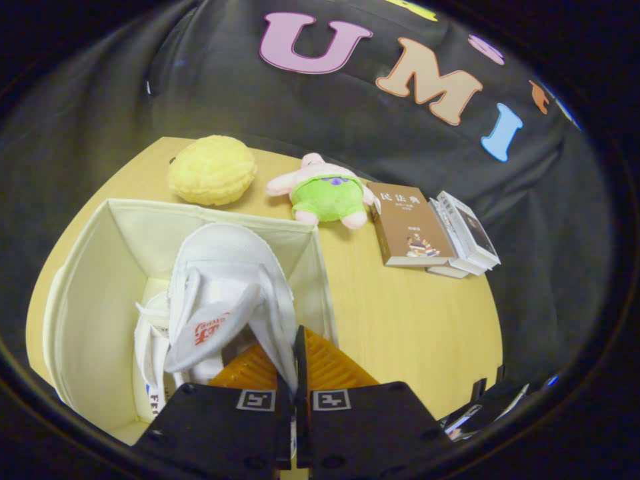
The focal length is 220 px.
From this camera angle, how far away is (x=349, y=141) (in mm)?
729

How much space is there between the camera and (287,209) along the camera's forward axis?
442 millimetres

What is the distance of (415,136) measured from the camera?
0.674 m

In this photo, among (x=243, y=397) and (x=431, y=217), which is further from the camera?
(x=431, y=217)

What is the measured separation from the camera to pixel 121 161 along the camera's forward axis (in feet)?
1.753

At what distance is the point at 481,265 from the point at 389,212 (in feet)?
1.075

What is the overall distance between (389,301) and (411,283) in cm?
9.1

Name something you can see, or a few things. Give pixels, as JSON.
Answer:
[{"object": "open box", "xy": [92, 293]}]

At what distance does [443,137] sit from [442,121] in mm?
81

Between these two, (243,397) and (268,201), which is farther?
(268,201)

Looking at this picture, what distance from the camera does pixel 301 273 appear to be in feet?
0.677

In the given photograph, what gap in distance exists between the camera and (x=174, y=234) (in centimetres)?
17.3

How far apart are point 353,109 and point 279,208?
514mm

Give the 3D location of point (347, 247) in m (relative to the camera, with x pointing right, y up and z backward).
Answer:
(0.056, -0.016, -0.440)

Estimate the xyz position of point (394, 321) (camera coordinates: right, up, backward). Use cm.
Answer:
(14.3, -17.2, -36.6)

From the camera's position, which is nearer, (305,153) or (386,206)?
(386,206)

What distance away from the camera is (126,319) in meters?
0.160

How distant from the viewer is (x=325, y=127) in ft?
2.244
